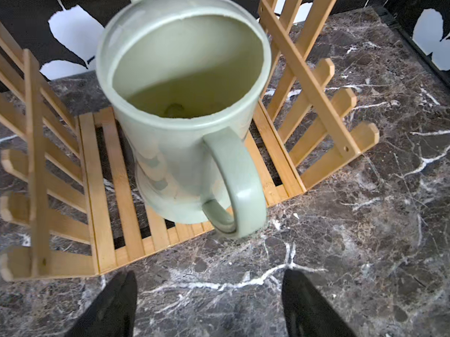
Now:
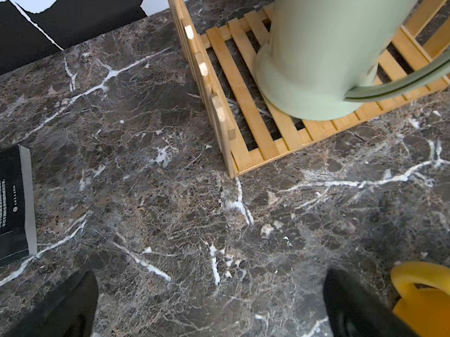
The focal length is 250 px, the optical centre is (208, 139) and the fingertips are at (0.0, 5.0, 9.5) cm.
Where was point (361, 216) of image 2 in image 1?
[217, 323]
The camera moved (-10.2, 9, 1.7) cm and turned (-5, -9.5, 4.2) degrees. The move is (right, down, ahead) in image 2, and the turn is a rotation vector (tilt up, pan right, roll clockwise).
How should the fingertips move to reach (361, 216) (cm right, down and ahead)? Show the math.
Match in image 1: (217, 323)
Lens distortion: small
Without the rotation = (217, 323) rotated by (5, 9.5, -4.2) degrees = (270, 293)
Parallax in x = 270 - 361 = -91 px
Pixels from centre = 270 - 208 = 62 px
Depth = (focal length × move right - pixels from centre × move ahead) / parallax = (250 × (-10.2) - 62 × 1.7) / (-91) = (-2550 - 105.4) / (-91) = -2655.4 / (-91) = 29.2 cm
Right of the camera ≈ 18.0 cm
Down from the camera ≈ 8.5 cm
From the fingertips = (right, down, depth) - fingertips = (18.0, 8.5, 29.2) - (0.0, 5.0, 9.5) = (18.0, 3.5, 19.7) cm
Would the fingertips close on that exact spot? no
